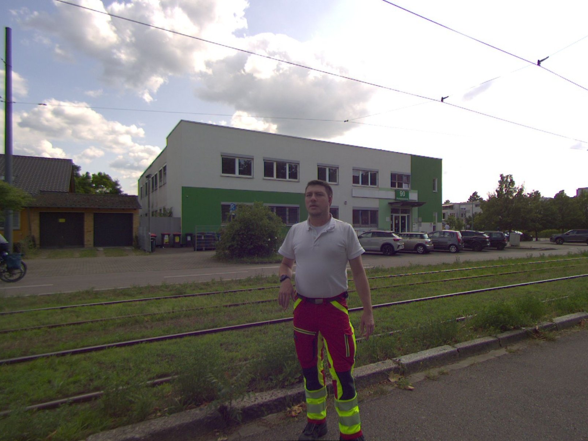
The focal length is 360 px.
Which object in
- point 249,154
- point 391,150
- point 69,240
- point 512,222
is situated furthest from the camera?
point 512,222

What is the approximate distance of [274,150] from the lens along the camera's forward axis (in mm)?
31611

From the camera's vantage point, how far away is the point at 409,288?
8.27 meters

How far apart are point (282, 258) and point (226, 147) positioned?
28.1 meters

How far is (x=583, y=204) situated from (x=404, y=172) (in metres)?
36.2

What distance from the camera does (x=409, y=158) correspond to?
39.4 m

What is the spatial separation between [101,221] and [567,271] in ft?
86.8

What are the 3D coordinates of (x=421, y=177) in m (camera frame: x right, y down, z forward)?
(14.48, -4.71, 40.24)

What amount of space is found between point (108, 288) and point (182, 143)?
2097 centimetres

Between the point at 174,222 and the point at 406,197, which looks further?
the point at 406,197

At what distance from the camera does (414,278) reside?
32.3ft

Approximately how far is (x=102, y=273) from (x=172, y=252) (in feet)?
28.3

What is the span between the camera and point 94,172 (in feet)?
144

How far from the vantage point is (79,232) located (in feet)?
82.6

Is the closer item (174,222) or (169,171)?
(174,222)

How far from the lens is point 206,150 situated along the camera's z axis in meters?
28.8

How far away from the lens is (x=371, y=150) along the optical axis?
121 feet

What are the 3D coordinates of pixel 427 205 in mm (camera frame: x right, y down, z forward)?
(15401, -1600, 40722)

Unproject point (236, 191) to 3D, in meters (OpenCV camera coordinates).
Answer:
(-4.64, -2.29, 29.96)

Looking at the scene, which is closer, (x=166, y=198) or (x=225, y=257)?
(x=225, y=257)

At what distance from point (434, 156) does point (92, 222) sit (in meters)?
34.7

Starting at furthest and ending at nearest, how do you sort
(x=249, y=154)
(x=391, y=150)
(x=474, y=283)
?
1. (x=391, y=150)
2. (x=249, y=154)
3. (x=474, y=283)

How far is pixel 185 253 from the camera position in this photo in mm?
21012
